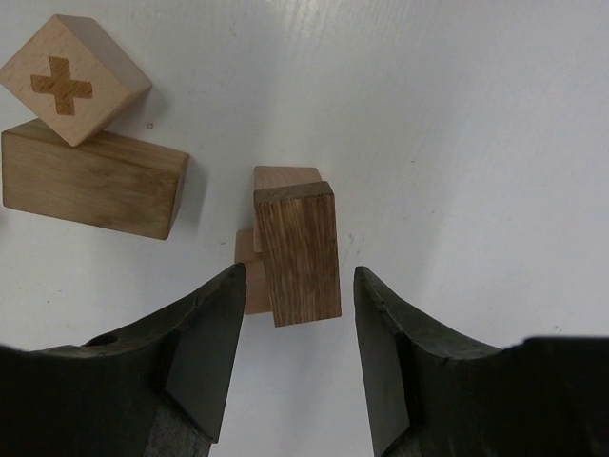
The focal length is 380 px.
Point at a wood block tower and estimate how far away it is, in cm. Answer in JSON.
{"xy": [297, 233], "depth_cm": 13.9}
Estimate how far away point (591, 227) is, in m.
0.22
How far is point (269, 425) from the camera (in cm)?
25.9
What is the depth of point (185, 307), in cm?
9.7
